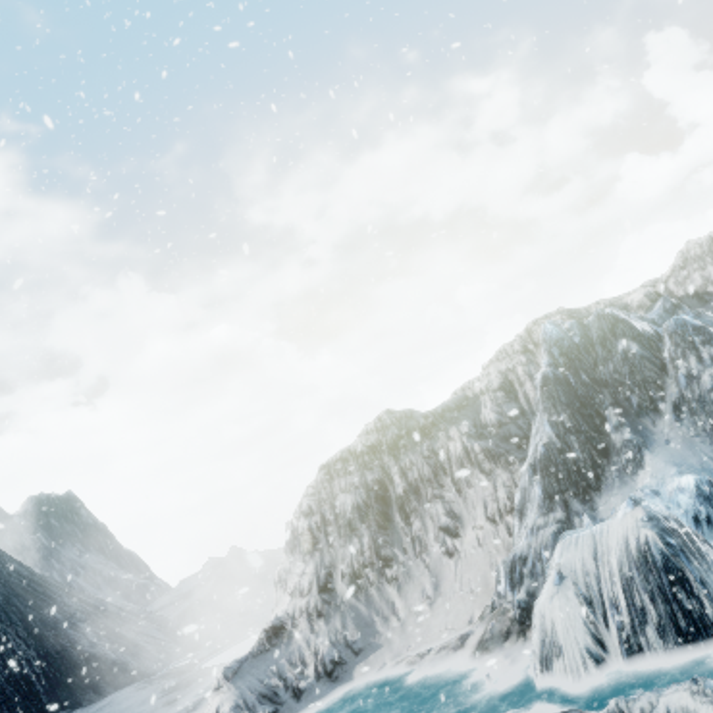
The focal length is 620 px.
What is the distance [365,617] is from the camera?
49.7ft

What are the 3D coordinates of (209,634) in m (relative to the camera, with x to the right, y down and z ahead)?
(-7.51, 14.30, 34.22)

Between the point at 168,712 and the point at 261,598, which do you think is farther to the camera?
the point at 261,598

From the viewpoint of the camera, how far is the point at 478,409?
62.3 ft

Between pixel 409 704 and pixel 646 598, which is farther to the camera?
pixel 409 704

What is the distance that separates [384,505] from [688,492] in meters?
8.77

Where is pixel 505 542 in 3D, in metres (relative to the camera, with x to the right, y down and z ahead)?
(3.57, 4.30, 14.83)

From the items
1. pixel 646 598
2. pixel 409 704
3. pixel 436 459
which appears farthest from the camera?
pixel 436 459

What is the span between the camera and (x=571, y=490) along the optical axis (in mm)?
12821

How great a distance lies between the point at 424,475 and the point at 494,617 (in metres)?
5.81

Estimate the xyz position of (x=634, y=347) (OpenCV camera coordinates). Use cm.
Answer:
(682, -24, 1470)

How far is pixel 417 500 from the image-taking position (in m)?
17.1

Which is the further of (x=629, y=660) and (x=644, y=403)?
(x=644, y=403)

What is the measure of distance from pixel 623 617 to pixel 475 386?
39.8 ft

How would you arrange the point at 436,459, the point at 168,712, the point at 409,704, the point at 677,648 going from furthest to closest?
the point at 168,712 > the point at 436,459 > the point at 409,704 > the point at 677,648

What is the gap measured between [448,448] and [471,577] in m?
4.10

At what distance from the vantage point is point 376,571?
52.5 ft

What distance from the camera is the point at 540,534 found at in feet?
40.7

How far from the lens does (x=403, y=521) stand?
16.8 metres

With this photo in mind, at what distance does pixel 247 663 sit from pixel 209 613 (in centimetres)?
2966

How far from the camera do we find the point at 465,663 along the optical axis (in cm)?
1129

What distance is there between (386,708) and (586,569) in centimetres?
474

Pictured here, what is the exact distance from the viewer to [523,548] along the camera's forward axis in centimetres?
1256
